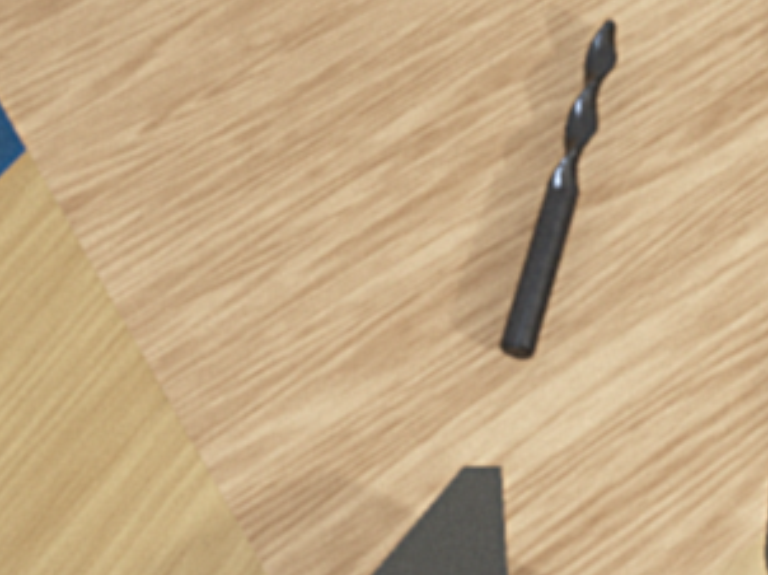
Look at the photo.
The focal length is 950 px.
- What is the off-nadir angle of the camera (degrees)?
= 27
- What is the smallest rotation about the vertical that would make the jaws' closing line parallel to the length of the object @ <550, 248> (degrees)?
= 73
